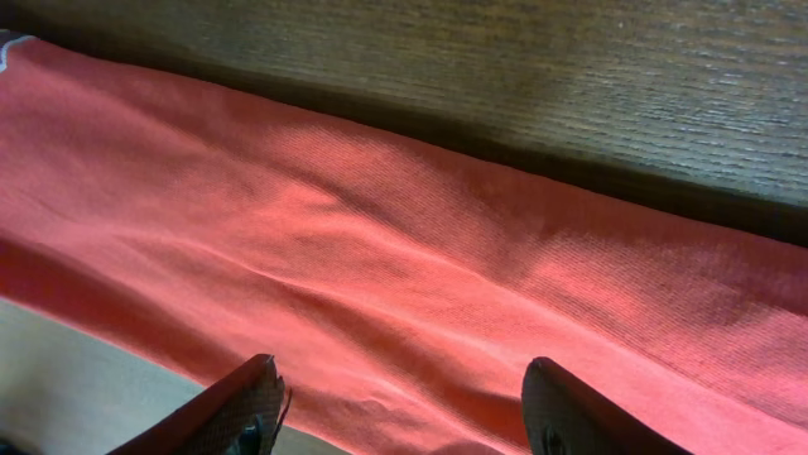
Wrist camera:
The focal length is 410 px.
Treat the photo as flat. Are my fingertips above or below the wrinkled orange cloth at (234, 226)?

below

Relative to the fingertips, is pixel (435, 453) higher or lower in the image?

lower

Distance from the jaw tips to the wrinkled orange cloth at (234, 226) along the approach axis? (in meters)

0.054 m

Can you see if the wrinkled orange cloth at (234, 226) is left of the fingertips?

yes

